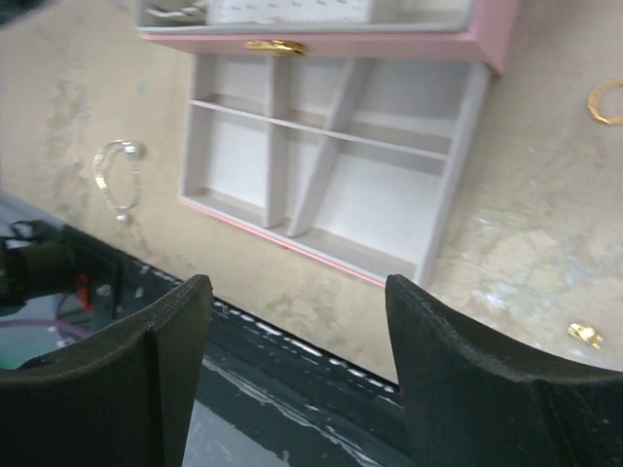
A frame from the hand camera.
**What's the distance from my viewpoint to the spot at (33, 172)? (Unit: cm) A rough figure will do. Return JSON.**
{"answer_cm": 57}

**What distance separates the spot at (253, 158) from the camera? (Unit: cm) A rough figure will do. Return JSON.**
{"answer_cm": 34}

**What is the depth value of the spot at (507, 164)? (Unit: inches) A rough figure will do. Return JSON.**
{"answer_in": 10}

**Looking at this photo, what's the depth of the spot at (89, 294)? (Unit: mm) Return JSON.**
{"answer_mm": 501}

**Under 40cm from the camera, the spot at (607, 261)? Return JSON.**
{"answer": true}

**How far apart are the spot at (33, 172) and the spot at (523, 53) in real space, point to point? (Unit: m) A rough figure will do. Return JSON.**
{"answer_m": 0.60}

